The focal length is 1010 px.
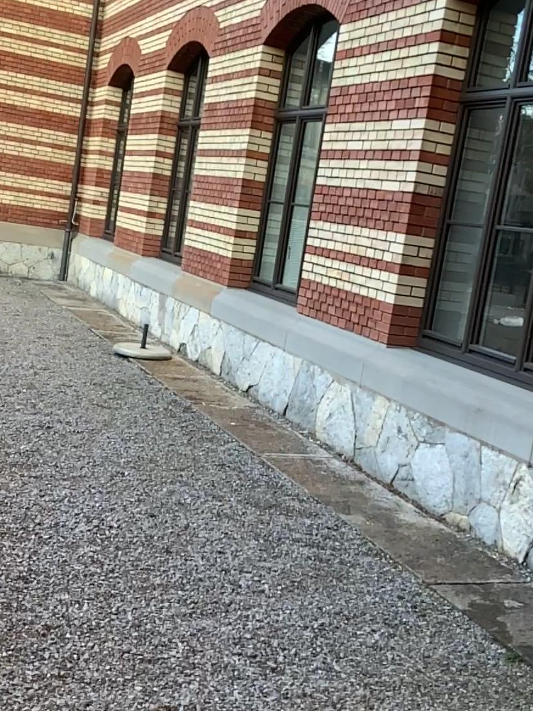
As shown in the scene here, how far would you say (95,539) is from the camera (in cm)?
476

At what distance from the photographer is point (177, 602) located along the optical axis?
4.19 m

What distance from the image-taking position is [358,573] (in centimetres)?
480

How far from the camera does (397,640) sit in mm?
4093

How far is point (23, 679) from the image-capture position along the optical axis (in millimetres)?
3366

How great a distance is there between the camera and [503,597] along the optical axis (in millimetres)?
4697

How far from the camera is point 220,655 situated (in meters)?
3.75

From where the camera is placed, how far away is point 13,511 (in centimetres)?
496
